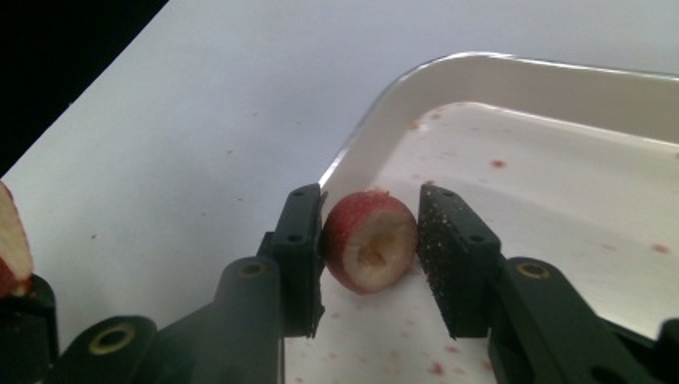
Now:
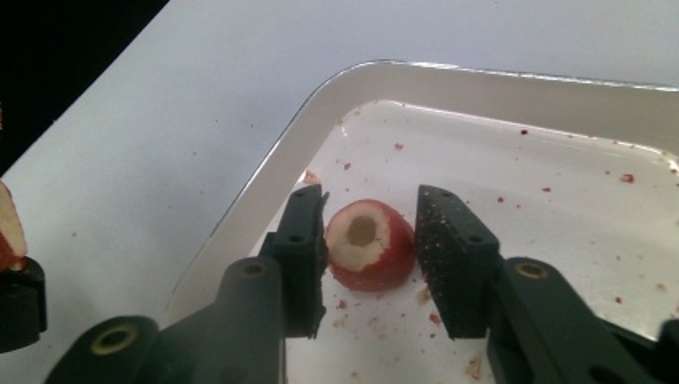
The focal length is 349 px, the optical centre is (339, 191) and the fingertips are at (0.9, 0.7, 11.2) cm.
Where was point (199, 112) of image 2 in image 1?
[233, 103]
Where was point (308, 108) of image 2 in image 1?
[380, 108]
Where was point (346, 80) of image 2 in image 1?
[426, 76]
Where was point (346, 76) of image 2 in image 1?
[428, 70]
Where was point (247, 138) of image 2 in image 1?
[294, 137]
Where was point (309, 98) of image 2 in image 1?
[383, 95]
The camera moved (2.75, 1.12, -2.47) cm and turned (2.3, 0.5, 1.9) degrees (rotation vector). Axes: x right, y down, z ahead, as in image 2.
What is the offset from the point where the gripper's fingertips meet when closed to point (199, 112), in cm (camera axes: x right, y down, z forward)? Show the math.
Match in image 1: (233, 103)
Lens distortion: small
Corrected for the turn = (233, 103) rotated by (-2.3, -0.5, -1.9) degrees = (228, 121)
Disparity in x = 228 - 199 = 29 px
Pixels from centre = 228 - 339 = -111 px
Depth = (focal length * move right - pixels from centre * move ahead) / disparity = (349 * 2.75 - (-111) * (-2.47)) / 29 = (959.75 - 274.17) / 29 = 685.58 / 29 = 23.6 cm
Right of the camera = (x - centre x) * depth / focal length = (199 - 339) * 23.6 / 349 = -9.5 cm
Down from the camera = (y - centre y) * depth / focal length = (112 - 191) * 23.6 / 349 = -5.3 cm
Offset = (right, down, depth) - fingertips = (-9.5, -5.3, 23.6) - (0.9, 0.7, 11.2) = (-10.4, -6.0, 12.4) cm
Between the fingers? no
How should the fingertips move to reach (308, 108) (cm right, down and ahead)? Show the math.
Match in image 1: (380, 108)
Lens distortion: small
Corrected for the turn = (380, 108) rotated by (-2.3, -0.5, -1.9) degrees = (374, 121)
Disparity in x = 374 - 308 = 66 px
Pixels from centre = 374 - 339 = 35 px
Depth = (focal length * move right - pixels from centre * move ahead) / disparity = (349 * 2.75 - 35 * (-2.47)) / 66 = (959.75 - (-86.45)) / 66 = 1046.2 / 66 = 15.9 cm
Right of the camera = (x - centre x) * depth / focal length = (308 - 339) * 15.9 / 349 = -1.4 cm
Down from the camera = (y - centre y) * depth / focal length = (108 - 191) * 15.9 / 349 = -3.8 cm
Offset = (right, down, depth) - fingertips = (-1.4, -3.8, 15.9) - (0.9, 0.7, 11.2) = (-2.3, -4.5, 4.7) cm
Between the fingers? no
